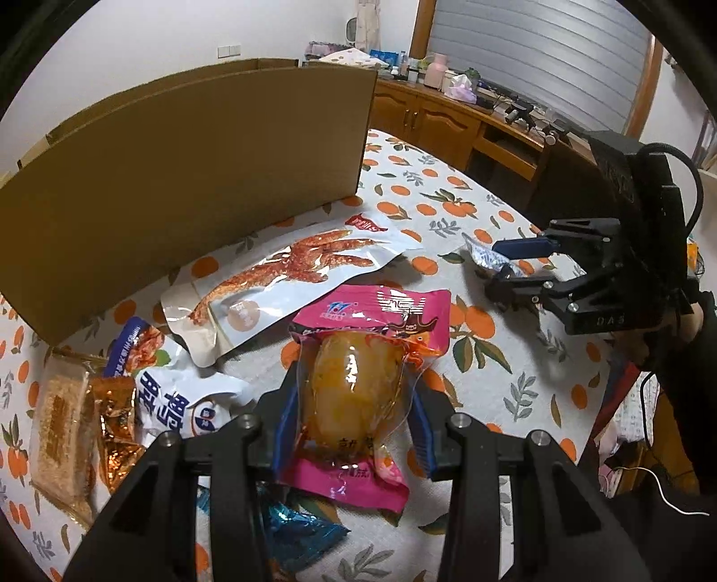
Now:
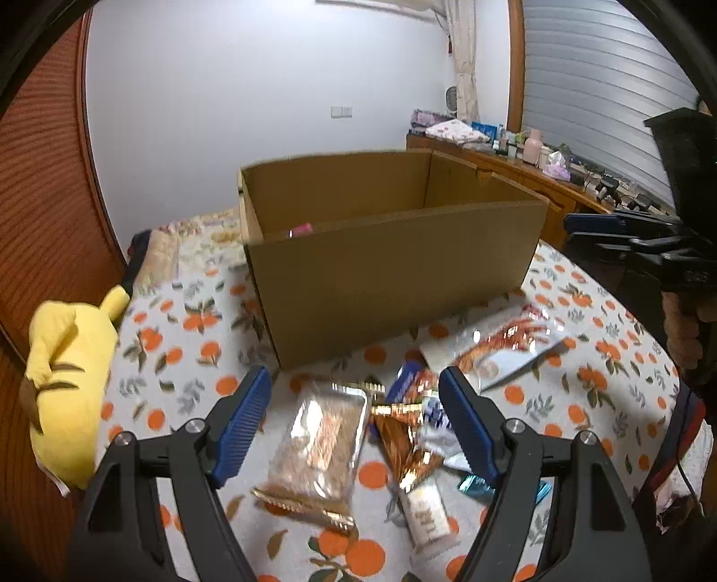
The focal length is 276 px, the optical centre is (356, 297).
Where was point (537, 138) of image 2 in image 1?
[442, 63]
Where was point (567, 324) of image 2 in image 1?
[426, 238]
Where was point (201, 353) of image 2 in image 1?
[14, 342]
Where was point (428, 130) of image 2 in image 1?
[321, 60]
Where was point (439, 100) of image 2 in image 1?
[339, 32]
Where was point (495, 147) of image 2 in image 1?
[394, 72]
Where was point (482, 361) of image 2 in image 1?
[233, 304]
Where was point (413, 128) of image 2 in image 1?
[307, 60]
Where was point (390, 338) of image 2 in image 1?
[146, 286]
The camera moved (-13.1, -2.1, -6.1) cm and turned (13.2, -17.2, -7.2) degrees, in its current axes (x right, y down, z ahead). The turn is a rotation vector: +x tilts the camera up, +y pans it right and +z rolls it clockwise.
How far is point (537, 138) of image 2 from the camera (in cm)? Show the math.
Same point in image 1: (442, 63)
Lens distortion: too large to triangulate
Depth by eye: about 122.9 cm
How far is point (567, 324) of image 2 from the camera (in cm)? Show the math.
Same point in image 1: (426, 238)
Lens distortion: too large to triangulate
Depth by eye: about 26.2 cm
